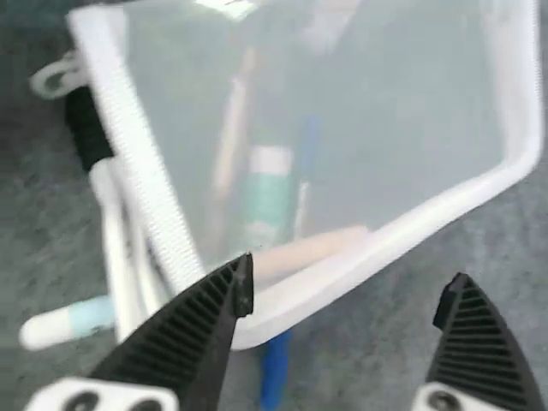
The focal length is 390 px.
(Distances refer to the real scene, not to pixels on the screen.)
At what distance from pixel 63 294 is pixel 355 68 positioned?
0.558 ft

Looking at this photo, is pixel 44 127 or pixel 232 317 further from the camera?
pixel 44 127

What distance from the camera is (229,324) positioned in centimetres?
11.1

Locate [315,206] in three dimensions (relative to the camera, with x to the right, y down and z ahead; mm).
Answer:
(17, 0, 191)

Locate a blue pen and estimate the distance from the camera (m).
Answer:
(275,381), 0.192 m

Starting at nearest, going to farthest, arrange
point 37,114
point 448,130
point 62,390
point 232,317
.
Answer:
point 62,390 < point 232,317 < point 37,114 < point 448,130

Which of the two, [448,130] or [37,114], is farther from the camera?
[448,130]

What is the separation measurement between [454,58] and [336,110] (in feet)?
0.243

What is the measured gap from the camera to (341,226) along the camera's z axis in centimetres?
19.5

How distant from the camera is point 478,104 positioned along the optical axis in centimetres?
21.2

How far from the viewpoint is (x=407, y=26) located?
0.200m

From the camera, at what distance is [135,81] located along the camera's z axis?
0.167 meters

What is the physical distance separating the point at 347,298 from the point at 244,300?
9.4 cm

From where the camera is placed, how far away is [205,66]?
17.5 cm

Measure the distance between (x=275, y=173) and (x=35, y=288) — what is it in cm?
11.4

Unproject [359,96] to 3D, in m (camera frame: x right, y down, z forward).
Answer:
(0.039, -0.055, 0.194)

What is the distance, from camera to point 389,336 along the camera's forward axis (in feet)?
0.684

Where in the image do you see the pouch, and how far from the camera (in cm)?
[360, 104], 19.4 cm

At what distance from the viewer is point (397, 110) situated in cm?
20.0

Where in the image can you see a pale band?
(115, 248)
